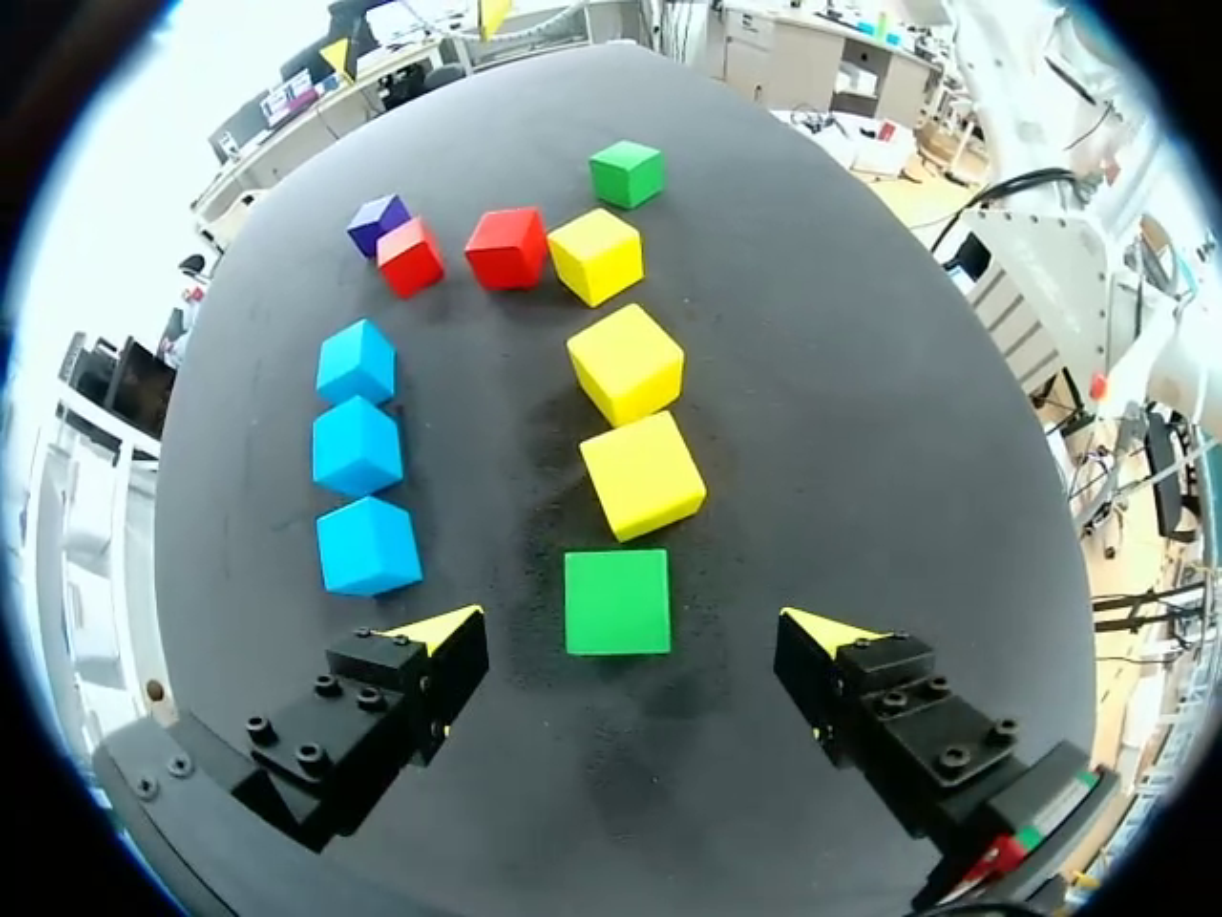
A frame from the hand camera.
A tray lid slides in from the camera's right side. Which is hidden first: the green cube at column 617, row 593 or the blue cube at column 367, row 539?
the green cube
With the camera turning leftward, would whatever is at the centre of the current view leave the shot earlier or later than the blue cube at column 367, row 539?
earlier
